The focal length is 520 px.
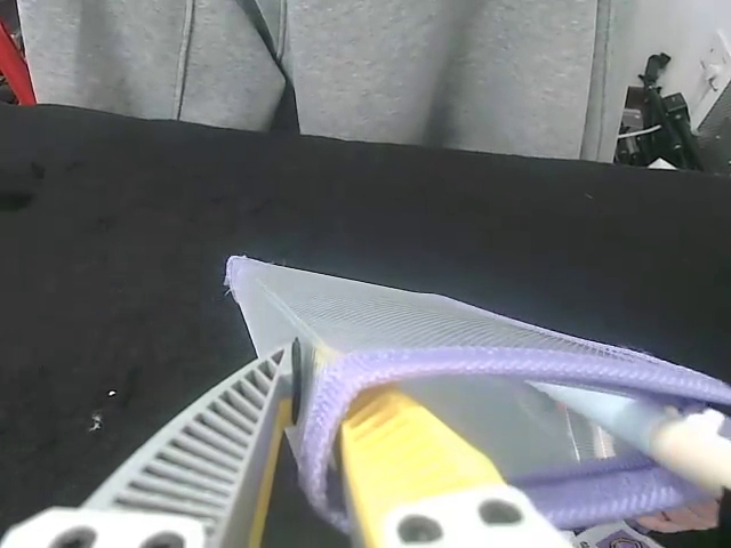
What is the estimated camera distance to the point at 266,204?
38.6 cm

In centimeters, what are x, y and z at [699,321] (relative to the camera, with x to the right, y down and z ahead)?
(21.7, 3.4, 32.5)

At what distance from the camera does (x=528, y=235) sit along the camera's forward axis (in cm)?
36.7

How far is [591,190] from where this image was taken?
0.393m

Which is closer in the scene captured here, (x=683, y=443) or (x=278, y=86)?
(x=683, y=443)

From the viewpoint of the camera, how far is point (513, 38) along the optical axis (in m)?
0.464

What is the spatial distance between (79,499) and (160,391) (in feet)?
0.211

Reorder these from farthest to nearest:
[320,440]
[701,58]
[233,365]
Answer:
1. [701,58]
2. [233,365]
3. [320,440]

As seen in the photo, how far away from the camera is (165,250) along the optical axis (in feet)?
1.178

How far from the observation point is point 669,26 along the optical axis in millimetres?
1205

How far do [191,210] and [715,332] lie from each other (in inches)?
14.07

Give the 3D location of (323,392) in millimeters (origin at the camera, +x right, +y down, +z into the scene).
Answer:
(-6, 26, 106)

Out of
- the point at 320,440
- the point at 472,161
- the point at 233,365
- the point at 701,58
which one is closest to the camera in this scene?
the point at 320,440

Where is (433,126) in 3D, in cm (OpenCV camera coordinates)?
(8.0, -13.9, 51.5)

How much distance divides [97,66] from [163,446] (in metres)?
0.471

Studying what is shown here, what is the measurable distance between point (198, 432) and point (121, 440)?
0.216 meters

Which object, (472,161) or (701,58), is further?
(701,58)

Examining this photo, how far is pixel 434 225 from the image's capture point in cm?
37.3

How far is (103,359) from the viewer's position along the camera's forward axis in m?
0.309

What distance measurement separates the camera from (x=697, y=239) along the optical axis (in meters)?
0.365

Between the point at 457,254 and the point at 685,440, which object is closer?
the point at 685,440

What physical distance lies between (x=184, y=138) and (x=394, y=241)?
20.1cm

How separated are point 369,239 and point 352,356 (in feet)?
0.847
